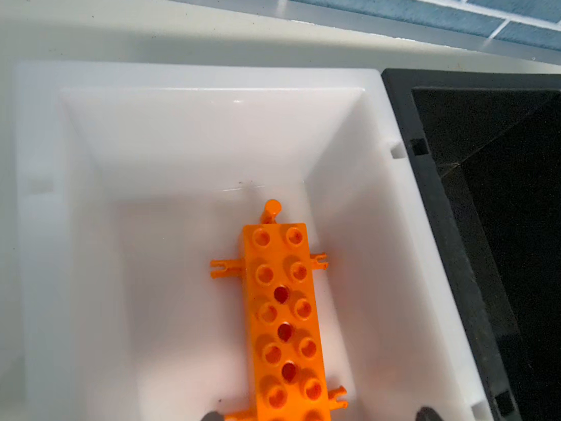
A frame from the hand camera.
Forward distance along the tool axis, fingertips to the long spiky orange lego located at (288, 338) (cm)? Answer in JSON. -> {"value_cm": 5.3}
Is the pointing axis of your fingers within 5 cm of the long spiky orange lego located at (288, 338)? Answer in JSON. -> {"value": true}
